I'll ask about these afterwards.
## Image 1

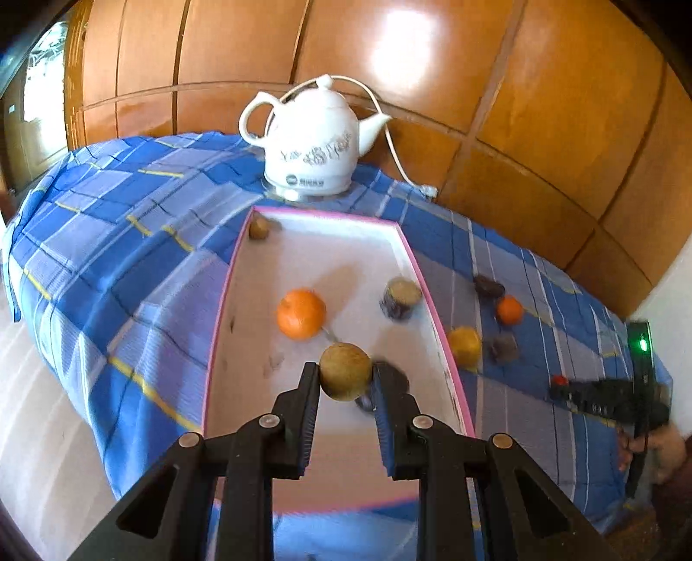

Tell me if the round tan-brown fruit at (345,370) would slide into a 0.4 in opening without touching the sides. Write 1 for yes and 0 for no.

0

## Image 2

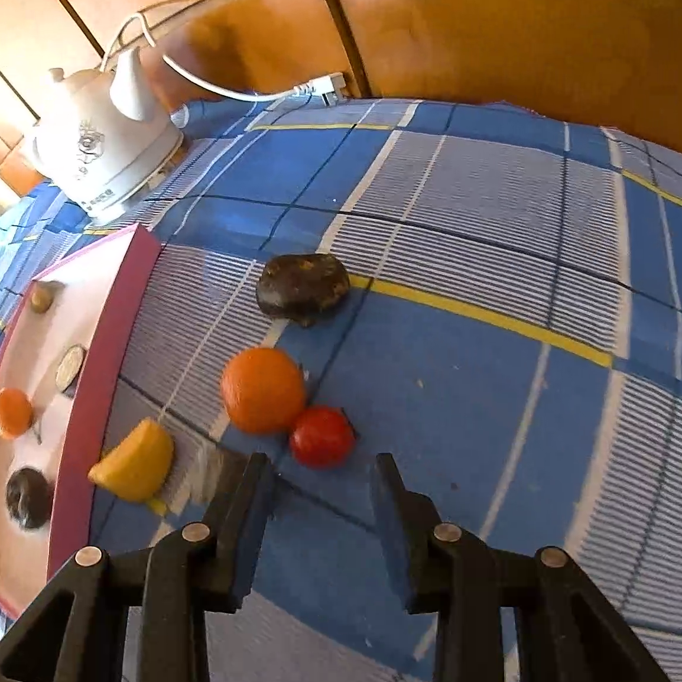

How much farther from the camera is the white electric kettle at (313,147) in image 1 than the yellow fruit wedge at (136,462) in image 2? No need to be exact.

7 in.

